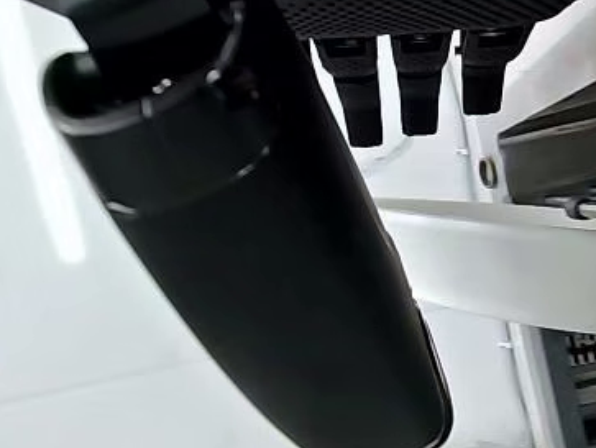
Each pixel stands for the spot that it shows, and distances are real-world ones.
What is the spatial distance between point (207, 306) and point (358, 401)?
0.029 metres

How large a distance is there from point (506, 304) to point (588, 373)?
0.882 ft

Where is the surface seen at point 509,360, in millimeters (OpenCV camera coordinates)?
(222, 144, 499)

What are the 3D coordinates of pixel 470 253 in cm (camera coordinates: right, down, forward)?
(5.6, 1.0, 15.4)

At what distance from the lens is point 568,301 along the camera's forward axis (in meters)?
0.138

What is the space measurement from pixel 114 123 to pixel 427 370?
2.39 inches

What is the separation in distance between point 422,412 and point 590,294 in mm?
81

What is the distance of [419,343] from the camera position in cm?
8.0

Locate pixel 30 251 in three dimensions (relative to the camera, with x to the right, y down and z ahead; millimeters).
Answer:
(-284, 29, 587)

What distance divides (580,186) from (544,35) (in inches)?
7.05

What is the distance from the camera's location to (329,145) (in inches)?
2.48

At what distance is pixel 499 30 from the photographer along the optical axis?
9.2 centimetres

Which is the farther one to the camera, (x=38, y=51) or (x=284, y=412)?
(x=38, y=51)

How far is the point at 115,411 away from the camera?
58.4cm

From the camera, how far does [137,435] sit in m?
0.582

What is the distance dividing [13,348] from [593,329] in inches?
24.03

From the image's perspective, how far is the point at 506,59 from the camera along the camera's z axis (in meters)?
0.120

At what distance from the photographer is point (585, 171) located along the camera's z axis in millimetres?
312

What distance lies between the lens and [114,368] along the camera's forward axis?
22.97 inches

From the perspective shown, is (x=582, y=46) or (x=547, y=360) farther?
(x=547, y=360)

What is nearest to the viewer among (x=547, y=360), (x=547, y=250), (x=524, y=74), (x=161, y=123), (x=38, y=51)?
(x=161, y=123)

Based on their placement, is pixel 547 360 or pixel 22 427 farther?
pixel 22 427

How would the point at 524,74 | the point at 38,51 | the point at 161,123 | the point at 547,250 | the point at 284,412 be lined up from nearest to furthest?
the point at 161,123
the point at 284,412
the point at 547,250
the point at 524,74
the point at 38,51
